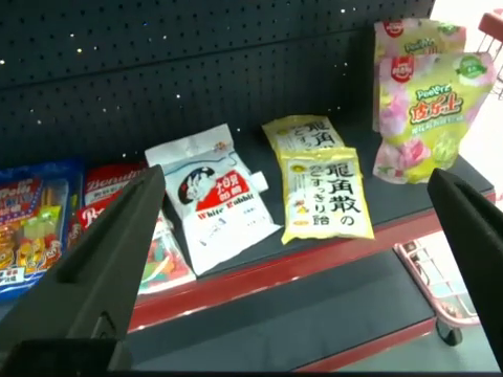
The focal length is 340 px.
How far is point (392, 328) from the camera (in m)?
0.808
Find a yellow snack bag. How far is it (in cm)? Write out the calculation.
Pixel: (323, 192)
Edges: (285, 197), (363, 192)
Apparent span = sqrt((363 - 285)**2 + (197 - 192)**2) = 78 px
Actual span ~ 12.2 cm
Depth = focal length * actual span / apparent span = 340 * 12.2 / 78 = 53.2 cm
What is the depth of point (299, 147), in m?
0.606
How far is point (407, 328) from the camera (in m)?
0.813
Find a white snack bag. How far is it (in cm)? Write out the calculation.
Pixel: (212, 189)
Edges: (176, 211), (250, 174)
Apparent span = sqrt((250 - 176)**2 + (211 - 174)**2) = 83 px
Actual span ~ 12.4 cm
Depth = focal length * actual span / apparent span = 340 * 12.4 / 83 = 50.8 cm
